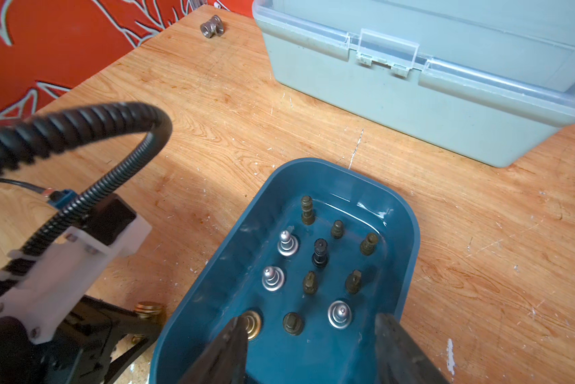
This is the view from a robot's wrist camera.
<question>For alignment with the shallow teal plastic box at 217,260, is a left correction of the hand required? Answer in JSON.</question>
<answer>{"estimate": true}</answer>
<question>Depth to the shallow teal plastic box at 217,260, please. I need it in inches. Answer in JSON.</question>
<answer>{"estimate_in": 8.4}</answer>
